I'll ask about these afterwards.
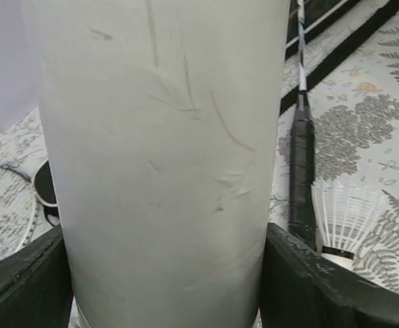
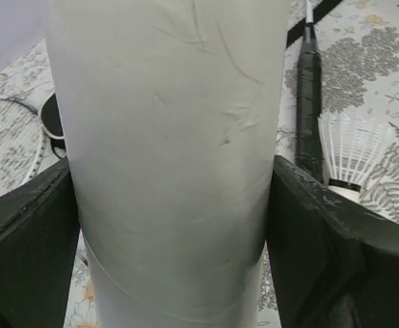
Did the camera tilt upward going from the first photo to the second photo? no
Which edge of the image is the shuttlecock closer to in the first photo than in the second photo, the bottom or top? bottom
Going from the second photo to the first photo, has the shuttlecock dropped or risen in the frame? dropped
